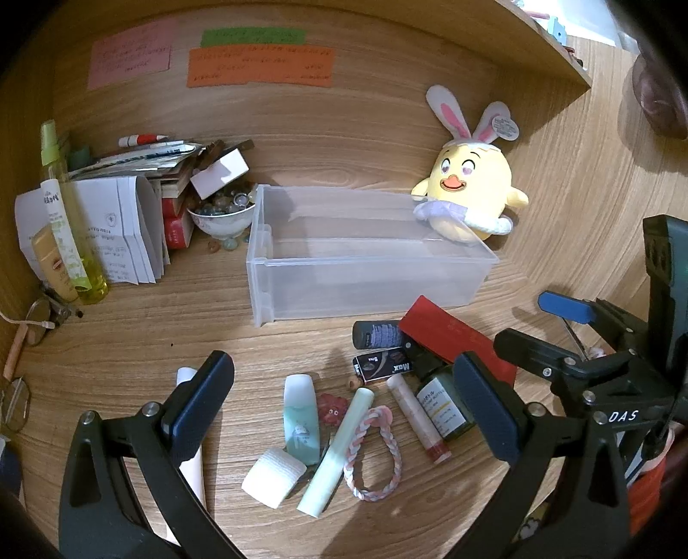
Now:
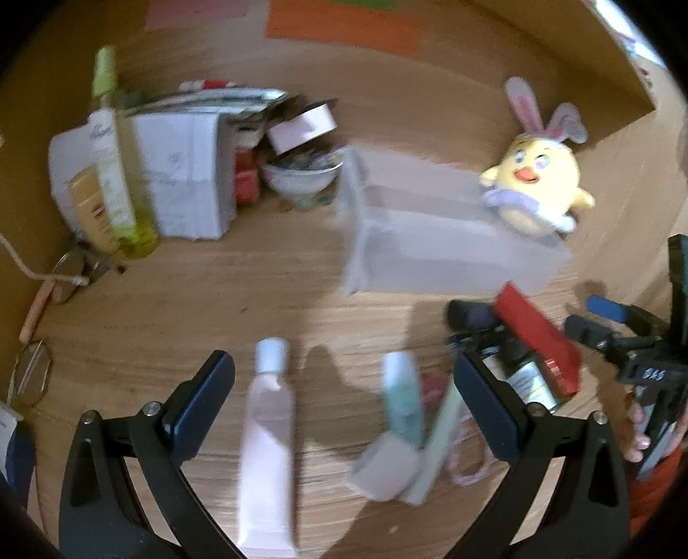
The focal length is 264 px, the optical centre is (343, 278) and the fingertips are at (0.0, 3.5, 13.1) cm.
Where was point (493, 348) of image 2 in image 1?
[405, 365]
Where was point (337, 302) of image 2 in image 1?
[249, 333]
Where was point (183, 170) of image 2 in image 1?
[118, 226]
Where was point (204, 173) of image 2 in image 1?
[134, 229]
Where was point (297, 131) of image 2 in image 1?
[215, 177]
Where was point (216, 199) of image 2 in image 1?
[146, 250]
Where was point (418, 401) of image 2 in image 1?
[315, 420]
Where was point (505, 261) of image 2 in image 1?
[425, 275]
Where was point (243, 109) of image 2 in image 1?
[159, 166]
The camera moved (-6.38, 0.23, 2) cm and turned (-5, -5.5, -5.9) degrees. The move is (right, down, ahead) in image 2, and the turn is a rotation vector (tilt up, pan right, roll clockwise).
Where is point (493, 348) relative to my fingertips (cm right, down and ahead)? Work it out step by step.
Same point in image 1: (405, 365)
Lens distortion: too large to triangulate
Estimated depth ≈ 19.9 cm
Right of the camera ≈ 13.2 cm
Down from the camera ≈ 6.2 cm
From the fingertips = (right, down, depth) − fingertips = (13.2, 6.2, 19.9) − (0.0, 3.5, 13.1) = (13.2, 2.7, 6.8) cm
Between the fingers? no
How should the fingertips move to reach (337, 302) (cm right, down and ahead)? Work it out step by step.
Same point in image 1: (249, 333)
Lens distortion: too large to triangulate
Estimated depth ≈ 22.3 cm
Right of the camera = (x − centre x) × depth ÷ focal length = (337 − 343) × 22.3 ÷ 264 = -0.5 cm
Down from the camera = (y − centre y) × depth ÷ focal length = (302 − 278) × 22.3 ÷ 264 = 2.0 cm
From the fingertips = (right, down, depth) − fingertips = (-0.5, 2.0, 22.3) − (0.0, 3.5, 13.1) = (-0.5, -1.5, 9.2) cm
Between the fingers? no
